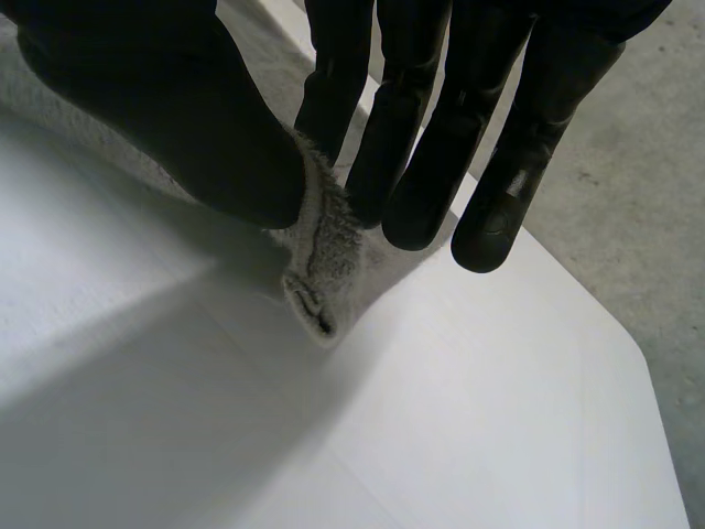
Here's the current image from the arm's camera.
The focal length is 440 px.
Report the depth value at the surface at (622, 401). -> 433mm
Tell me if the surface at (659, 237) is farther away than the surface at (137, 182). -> yes
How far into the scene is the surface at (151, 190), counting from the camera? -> 203mm
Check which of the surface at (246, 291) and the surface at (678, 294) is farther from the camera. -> the surface at (678, 294)
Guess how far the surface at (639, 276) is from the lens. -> 601mm
